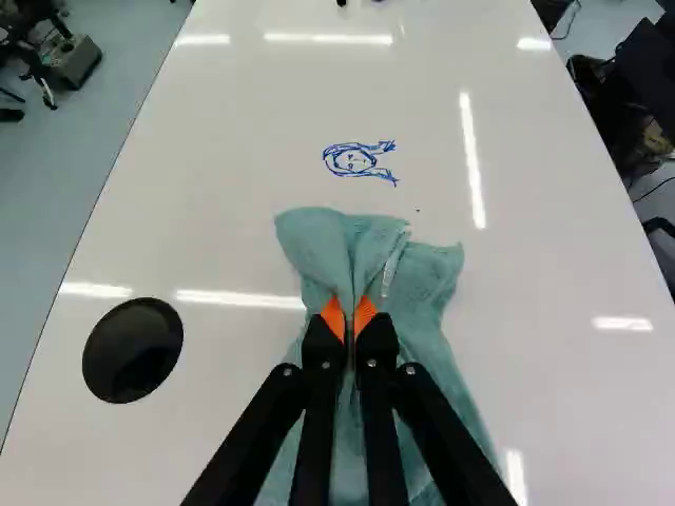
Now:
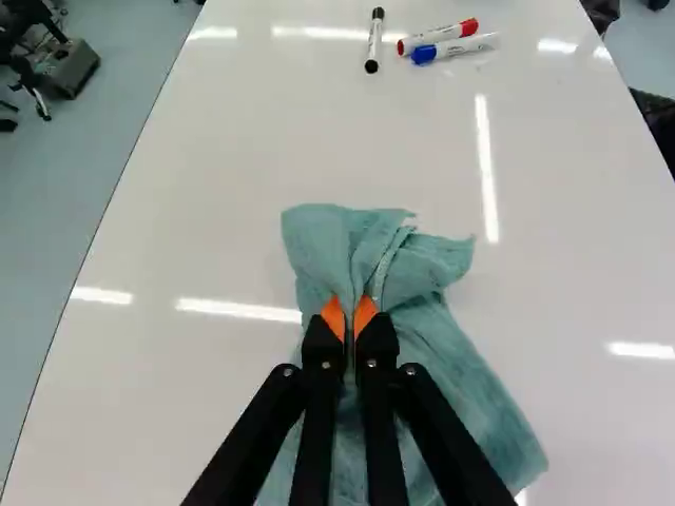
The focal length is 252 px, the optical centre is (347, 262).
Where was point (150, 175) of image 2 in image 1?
[179, 70]
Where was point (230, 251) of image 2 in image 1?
[239, 108]
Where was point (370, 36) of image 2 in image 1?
out of view
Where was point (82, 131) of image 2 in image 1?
[87, 118]
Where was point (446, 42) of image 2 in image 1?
out of view
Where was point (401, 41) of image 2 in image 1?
out of view
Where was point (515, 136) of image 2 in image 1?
[445, 40]
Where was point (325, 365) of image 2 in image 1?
on the gripper
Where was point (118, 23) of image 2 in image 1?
[117, 22]
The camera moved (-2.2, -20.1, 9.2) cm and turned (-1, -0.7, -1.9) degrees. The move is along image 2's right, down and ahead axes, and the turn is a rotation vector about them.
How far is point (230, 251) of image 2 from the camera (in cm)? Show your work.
Same point in image 1: (239, 108)
Lens distortion: small
Without the rotation = (239, 108) rotated by (1, 0.7, 1.9) degrees = (247, 99)
Shift in y = 99 - 251 = -152 px
Pixels from centre = 99 - 262 = -163 px
Depth = (focal length × move down - pixels from centre × move ahead) / shift = (252 × (-20.1) - (-163) × 9.2) / (-152) = (-5065.2 - (-1499.6)) / (-152) = -3565.6 / (-152) = 23.5 cm
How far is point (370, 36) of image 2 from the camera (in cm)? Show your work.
Same point in image 1: out of view, so can't triangulate
Depth by eye ≈ 32.6 cm
